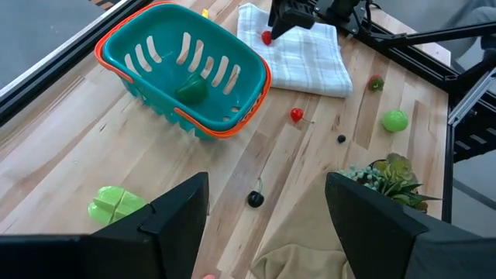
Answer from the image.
**In this photo, with respect to the teal tupperware basket @ column 142, row 47, does the red cherry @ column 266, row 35 appear left or right?**
Right

**Is the teal tupperware basket @ column 142, row 47 small enough across to fit between gripper fingers set to 0.1 m? Write 1 for yes and 0 for no.**
0

**how far and which way, in camera directions (left/right, up/down, forward/back), is the red cherry @ column 266, row 35 from the tan cloth @ column 302, row 254? Round it.**
0.05 m left; 0.40 m up; 0.15 m forward

**Up or down in the image: which way must the teal tupperware basket @ column 142, row 47 move to reach the tan cloth @ column 302, row 254?**
Down

